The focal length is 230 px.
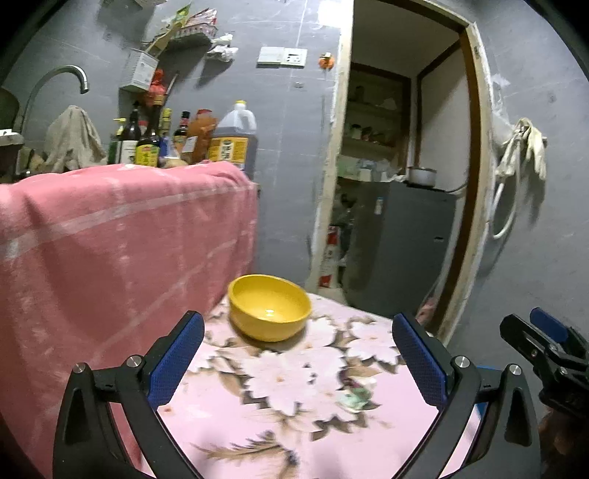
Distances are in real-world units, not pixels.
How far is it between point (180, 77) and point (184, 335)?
963 millimetres

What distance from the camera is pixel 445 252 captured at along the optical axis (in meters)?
1.139

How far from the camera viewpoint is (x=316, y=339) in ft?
1.166

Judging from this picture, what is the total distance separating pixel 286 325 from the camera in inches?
11.94

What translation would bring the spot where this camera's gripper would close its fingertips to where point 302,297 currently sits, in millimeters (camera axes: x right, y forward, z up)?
(11, 261, -52)

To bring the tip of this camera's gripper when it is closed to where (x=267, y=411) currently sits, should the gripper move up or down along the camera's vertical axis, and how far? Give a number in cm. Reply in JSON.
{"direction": "down", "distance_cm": 15.1}

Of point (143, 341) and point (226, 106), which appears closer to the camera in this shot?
point (143, 341)

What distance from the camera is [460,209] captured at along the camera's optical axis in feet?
3.439

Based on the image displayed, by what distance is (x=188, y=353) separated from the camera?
86 millimetres

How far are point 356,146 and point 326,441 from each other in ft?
6.867

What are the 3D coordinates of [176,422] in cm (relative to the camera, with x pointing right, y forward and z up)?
(-12.4, 15.7, -18.0)

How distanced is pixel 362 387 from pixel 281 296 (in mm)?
216

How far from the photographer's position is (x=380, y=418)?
0.217 metres

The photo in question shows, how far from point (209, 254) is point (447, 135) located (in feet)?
5.398

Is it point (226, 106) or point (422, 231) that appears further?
point (422, 231)

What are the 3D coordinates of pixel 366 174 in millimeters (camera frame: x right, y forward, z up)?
(641, 1914, 669)

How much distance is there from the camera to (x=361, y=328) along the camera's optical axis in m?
0.380

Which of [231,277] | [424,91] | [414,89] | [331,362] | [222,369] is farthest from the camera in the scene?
[414,89]

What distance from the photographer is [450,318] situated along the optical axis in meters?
0.861

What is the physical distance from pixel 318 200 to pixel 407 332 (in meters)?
0.674

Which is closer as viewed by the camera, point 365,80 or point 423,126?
point 423,126

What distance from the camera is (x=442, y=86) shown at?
109.7cm

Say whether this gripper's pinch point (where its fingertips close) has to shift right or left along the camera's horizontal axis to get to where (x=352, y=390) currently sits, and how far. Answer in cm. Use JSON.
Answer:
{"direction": "right", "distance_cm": 8.0}

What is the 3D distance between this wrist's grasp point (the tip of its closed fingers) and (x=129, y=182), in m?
0.166

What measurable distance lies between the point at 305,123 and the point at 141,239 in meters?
0.659

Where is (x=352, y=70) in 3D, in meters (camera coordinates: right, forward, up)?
(0.529, 1.596, 1.679)

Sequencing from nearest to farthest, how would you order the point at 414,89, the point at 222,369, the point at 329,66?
the point at 222,369, the point at 329,66, the point at 414,89
